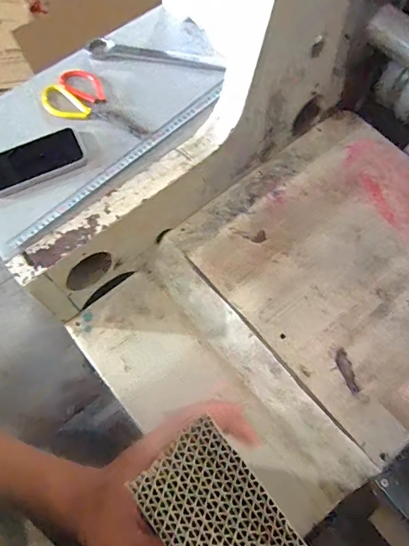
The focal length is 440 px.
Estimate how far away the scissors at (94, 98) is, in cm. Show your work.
Edges: (41, 104), (149, 131)
Actual span across the view ≈ 18.9 cm
Span in the image = √((149 − 41)² + (131 − 104)²) = 111 px
Distance = focal length × actual span / span in the image = 440 × 18.9 / 111 = 74.9 cm
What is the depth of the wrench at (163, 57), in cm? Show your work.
Edges: (86, 49), (222, 63)
Actual span across the view ≈ 25.0 cm
Span in the image = √((222 − 86)² + (63 − 49)²) = 137 px
Distance = focal length × actual span / span in the image = 440 × 25.0 / 137 = 80.3 cm
